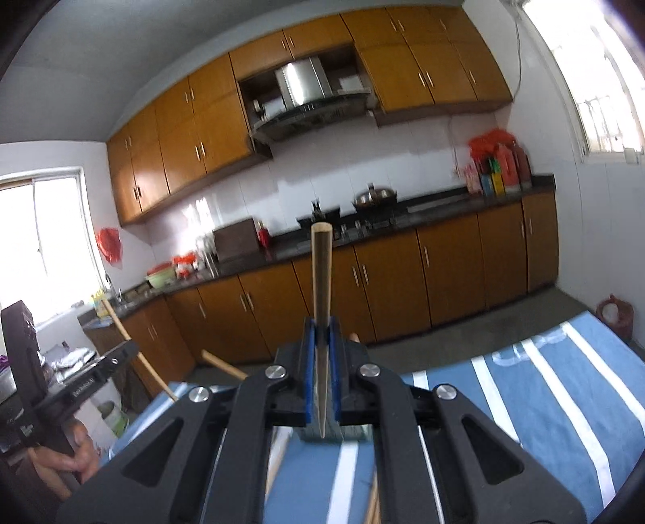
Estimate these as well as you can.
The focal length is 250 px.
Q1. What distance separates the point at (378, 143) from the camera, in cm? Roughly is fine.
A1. 172 centimeters

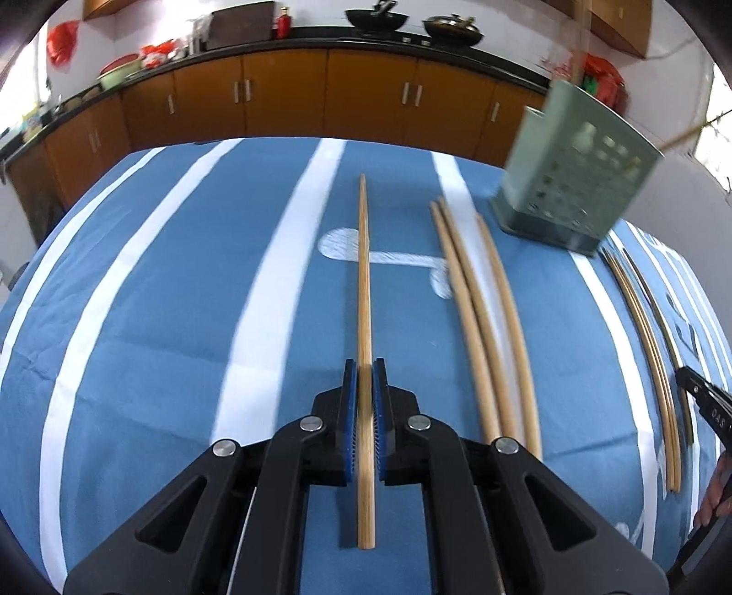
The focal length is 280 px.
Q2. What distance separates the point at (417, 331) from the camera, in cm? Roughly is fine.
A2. 15 centimeters

